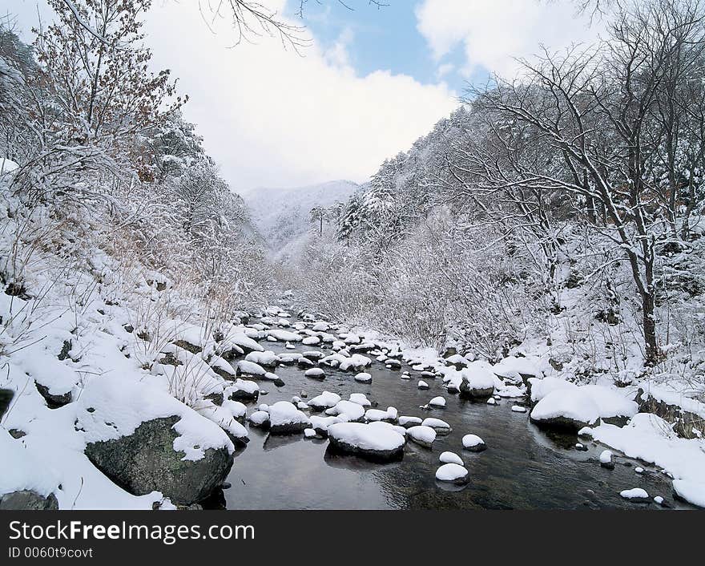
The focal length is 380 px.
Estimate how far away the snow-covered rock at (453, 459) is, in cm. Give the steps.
Opposite edges: (438, 459), (463, 462)
Physical size ≈ 37.6 cm
Size in pixels = √((463 - 438)² + (462 - 459)²) = 25 px
Depth = focal length · physical size / size in pixels = 380 · 37.6 / 25 = 571.5 cm
